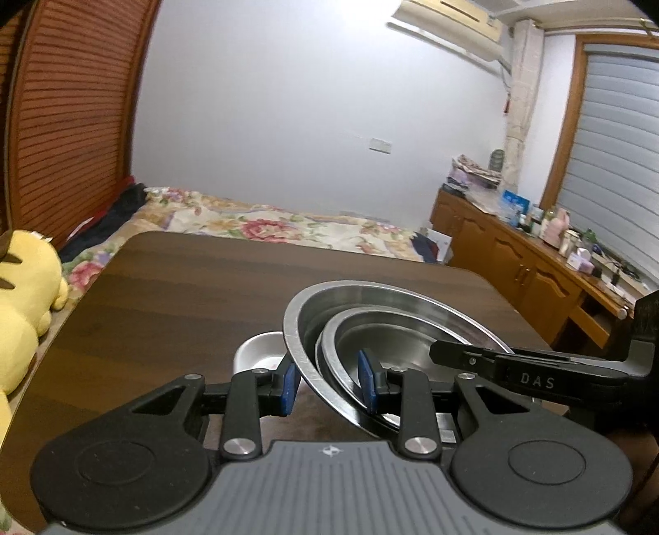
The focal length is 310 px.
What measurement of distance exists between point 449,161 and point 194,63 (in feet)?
6.644

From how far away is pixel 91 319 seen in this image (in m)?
0.252

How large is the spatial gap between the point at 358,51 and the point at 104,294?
7.125 feet

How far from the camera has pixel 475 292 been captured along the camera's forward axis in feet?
1.739

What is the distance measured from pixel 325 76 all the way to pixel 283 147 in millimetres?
589

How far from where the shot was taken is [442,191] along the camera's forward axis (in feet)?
7.354

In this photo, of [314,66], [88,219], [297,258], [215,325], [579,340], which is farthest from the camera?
[314,66]

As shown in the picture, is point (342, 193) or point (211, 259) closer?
point (211, 259)

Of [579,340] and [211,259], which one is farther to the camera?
[579,340]

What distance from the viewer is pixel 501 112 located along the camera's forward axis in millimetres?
1988

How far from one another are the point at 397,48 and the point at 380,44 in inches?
5.17

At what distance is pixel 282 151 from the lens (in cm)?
195.0

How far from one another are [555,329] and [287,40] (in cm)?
229.6

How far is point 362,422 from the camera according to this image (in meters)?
0.118

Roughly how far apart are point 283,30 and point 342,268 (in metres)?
1.988

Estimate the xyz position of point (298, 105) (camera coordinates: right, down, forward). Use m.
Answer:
(-0.240, -1.221, 1.806)

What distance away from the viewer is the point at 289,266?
44.6 centimetres

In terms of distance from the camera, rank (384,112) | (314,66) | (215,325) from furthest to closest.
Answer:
1. (384,112)
2. (314,66)
3. (215,325)

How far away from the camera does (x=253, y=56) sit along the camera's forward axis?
1551 millimetres

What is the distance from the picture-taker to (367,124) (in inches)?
76.96

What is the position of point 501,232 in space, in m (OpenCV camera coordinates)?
(0.973, -0.325, 1.601)

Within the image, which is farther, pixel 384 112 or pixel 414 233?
pixel 384 112

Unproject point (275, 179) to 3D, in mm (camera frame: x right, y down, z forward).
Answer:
(-413, -756, 2041)
